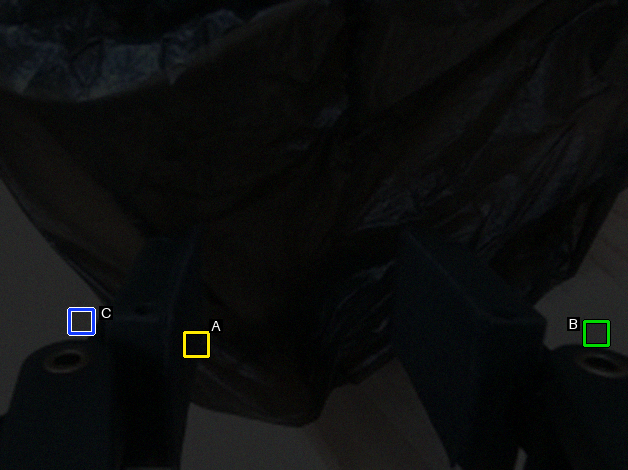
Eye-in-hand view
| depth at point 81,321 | 208 mm |
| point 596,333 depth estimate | 194 mm |
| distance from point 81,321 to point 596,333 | 187 mm |
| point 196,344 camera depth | 88 mm |
